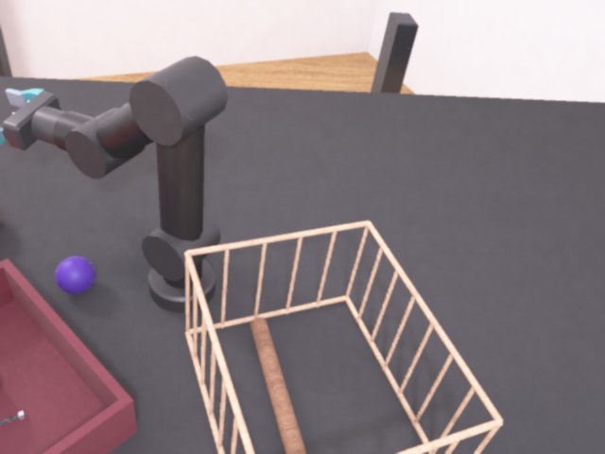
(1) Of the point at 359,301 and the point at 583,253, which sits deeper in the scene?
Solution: Farther: the point at 583,253
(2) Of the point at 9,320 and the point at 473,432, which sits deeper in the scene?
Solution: Farther: the point at 9,320
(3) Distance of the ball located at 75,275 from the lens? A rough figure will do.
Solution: 0.80 m, roughly.
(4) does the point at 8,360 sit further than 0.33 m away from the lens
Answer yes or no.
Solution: Yes
